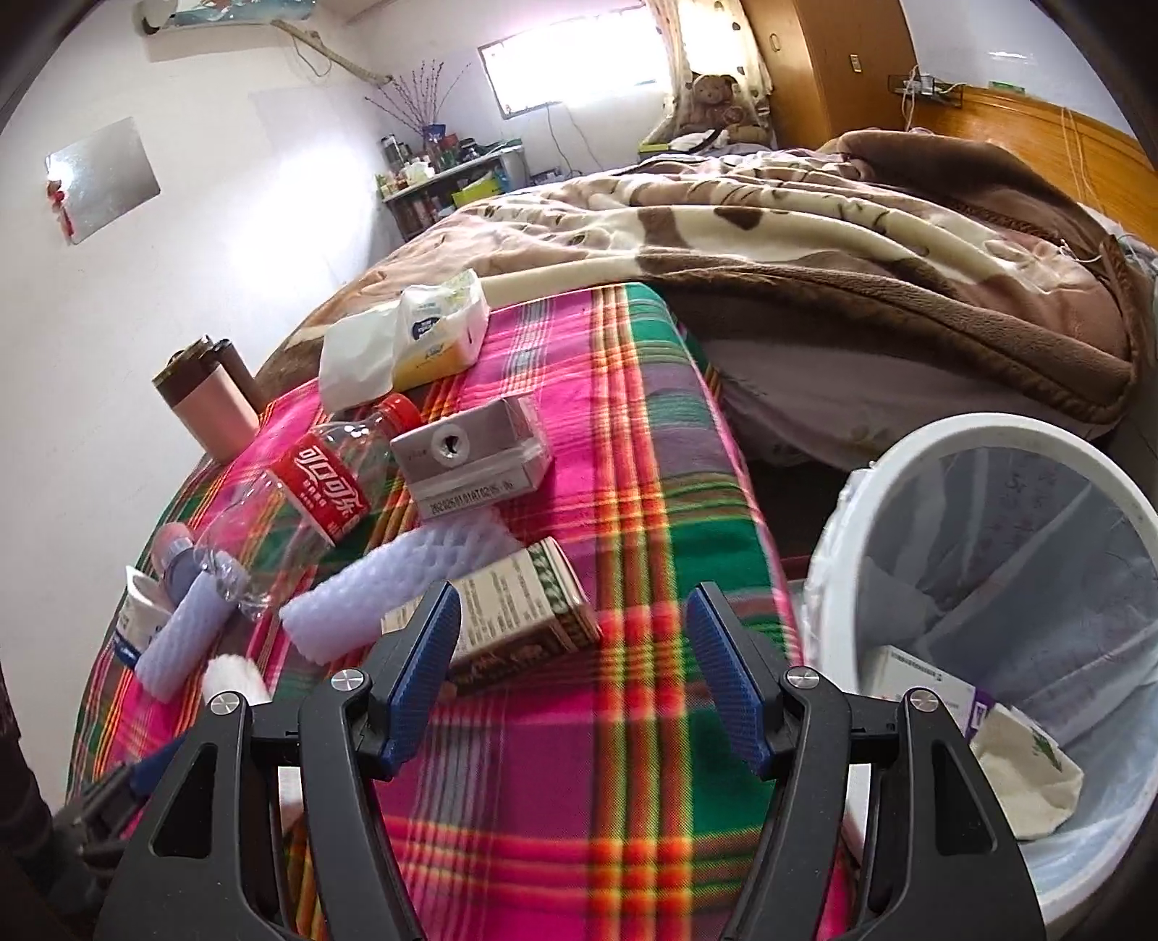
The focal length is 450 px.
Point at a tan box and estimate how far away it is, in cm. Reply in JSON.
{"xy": [528, 612], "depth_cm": 13.4}
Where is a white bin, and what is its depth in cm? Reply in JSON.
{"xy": [931, 547], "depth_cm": 19.4}
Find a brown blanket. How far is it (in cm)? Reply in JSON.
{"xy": [729, 230], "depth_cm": 52.3}
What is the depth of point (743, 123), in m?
1.574
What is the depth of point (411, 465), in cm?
16.4
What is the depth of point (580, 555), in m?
0.178
